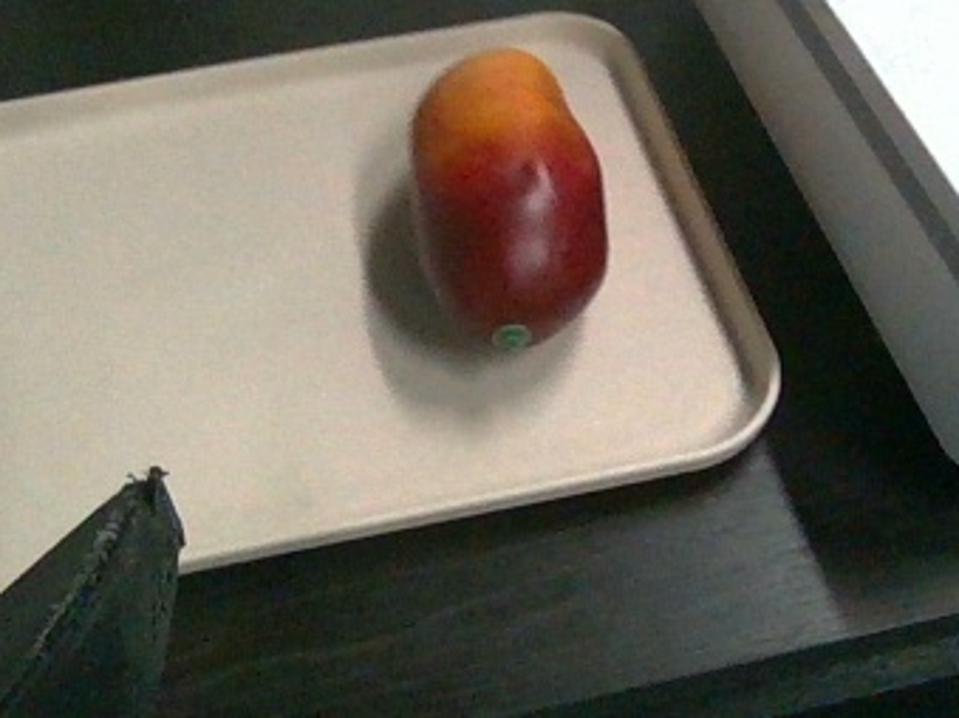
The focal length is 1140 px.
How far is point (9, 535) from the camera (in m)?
0.322
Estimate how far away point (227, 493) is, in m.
0.326
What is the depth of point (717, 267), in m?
0.368
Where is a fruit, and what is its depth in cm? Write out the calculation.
Position in the image: (513, 238)
Endpoints: (413, 208), (601, 187)
Size in the image = √((601 - 413)² + (208 - 187)²) = 189 px
Actual size ≈ 5.7 cm
Distance = focal length · actual size / size in the image = 1140 · 5.7 / 189 = 34.4 cm
